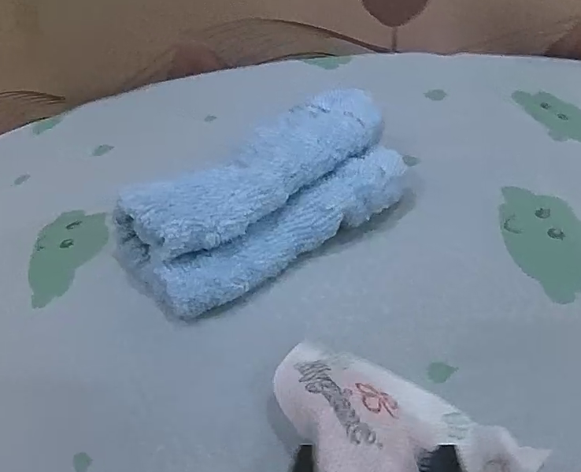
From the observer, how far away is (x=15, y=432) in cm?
14.5

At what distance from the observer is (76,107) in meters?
0.359

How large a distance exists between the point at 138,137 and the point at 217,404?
204 millimetres

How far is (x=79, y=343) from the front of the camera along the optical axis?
17.1 centimetres

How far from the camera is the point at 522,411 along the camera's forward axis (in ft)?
0.400

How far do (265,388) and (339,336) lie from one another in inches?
1.16

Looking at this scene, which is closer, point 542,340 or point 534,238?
point 542,340

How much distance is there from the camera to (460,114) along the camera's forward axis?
0.261 meters

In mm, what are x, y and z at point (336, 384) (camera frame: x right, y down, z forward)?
(11, 36, 113)

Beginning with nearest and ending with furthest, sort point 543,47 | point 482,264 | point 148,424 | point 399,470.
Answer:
1. point 399,470
2. point 148,424
3. point 482,264
4. point 543,47

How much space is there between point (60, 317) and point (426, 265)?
0.485 ft

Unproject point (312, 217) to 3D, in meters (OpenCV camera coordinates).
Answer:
(0.008, -0.007, 0.185)

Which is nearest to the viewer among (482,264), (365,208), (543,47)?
(482,264)

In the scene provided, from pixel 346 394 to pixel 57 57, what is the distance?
35.1 cm

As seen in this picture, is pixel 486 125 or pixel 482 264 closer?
pixel 482 264

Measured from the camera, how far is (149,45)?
0.334 meters

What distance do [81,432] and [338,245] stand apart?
4.59 inches

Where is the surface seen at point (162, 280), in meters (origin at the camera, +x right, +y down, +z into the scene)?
(-0.046, 0.015, 0.170)

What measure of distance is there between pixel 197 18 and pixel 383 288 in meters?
0.257

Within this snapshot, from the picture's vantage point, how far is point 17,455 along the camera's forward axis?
0.137 meters

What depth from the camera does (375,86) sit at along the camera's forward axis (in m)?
0.298

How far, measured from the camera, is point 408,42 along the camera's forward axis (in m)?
0.342

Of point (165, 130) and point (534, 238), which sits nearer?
point (534, 238)
